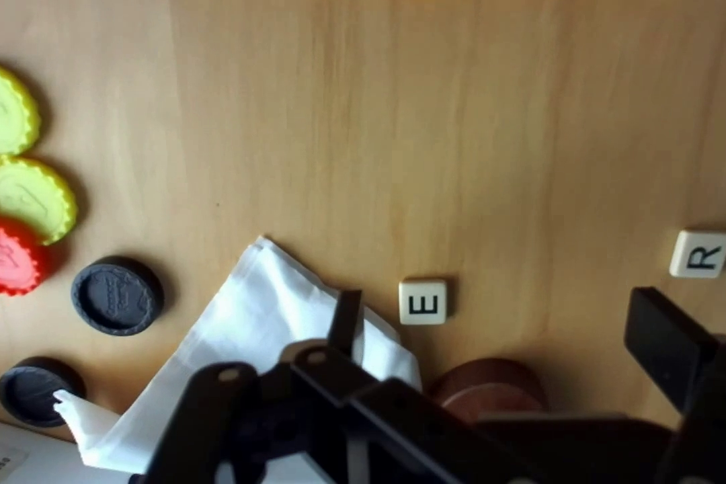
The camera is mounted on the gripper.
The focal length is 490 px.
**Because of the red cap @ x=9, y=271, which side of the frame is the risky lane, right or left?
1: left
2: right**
1

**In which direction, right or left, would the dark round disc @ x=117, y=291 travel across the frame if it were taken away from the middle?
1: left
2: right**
1

